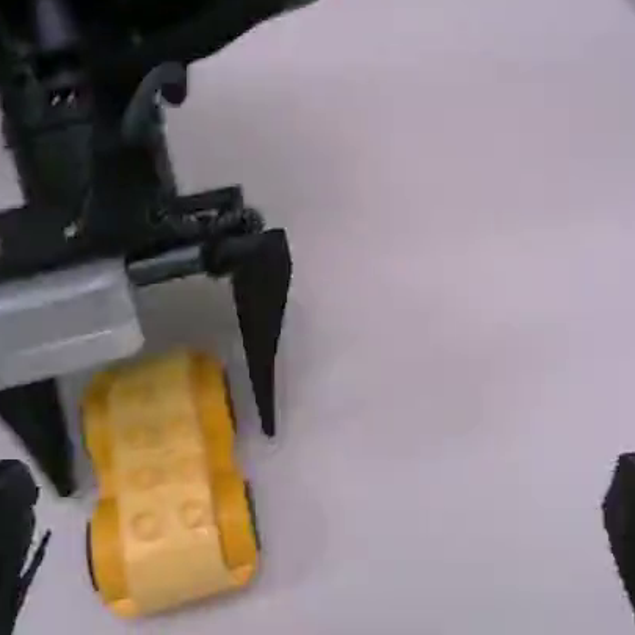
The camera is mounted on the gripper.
| real length of the car | 8.9 cm. |
| width of the car | 5.2 cm. |
